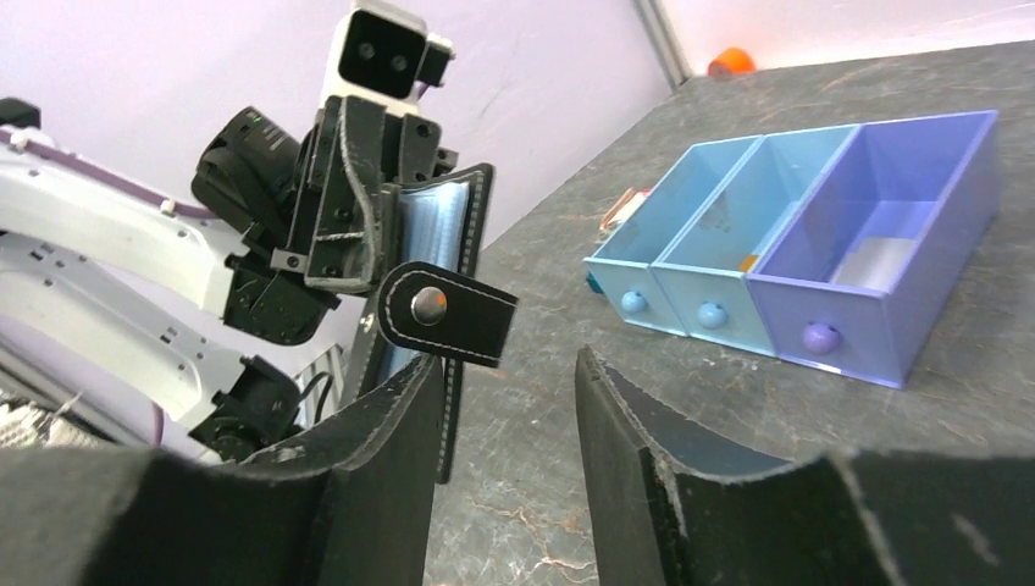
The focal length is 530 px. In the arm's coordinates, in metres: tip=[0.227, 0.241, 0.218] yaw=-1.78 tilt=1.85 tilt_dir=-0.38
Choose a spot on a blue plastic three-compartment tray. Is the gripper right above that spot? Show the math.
Blue plastic three-compartment tray: pixel (789, 253)
Going straight down, the gripper lands at: (509, 354)
Offset right in the picture ≈ 0.120 m
Offset up in the picture ≈ 0.181 m
Picture right, in the arm's axes = (cos(yaw), sin(yaw)) = (cos(-1.78), sin(-1.78)) = (-0.208, -0.978)
Picture up, in the arm's axes = (-sin(yaw), cos(yaw)) = (0.978, -0.208)
Move = offset right * picture right + offset up * picture up = 0.120 * (-0.208, -0.978) + 0.181 * (0.978, -0.208) = (0.152, -0.155) m
New position = tip + move = (0.227, 0.241) + (0.152, -0.155) = (0.379, 0.086) m
Length of the move = sqrt(0.152^2 + (-0.155)^2) = 0.217 m
Lined up (within 0.02 m)? 0.217 >= 0.02, so no
